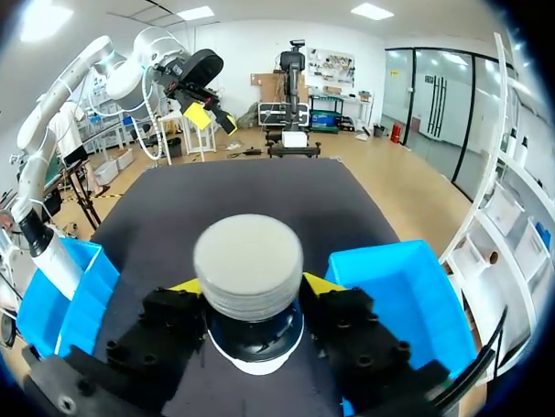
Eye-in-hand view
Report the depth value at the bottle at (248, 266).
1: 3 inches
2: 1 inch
1
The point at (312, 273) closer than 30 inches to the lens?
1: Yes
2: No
1
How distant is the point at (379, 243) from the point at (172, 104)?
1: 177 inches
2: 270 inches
1
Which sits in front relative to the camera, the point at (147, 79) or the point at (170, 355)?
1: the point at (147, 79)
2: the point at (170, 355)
2
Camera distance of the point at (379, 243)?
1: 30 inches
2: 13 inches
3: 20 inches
2
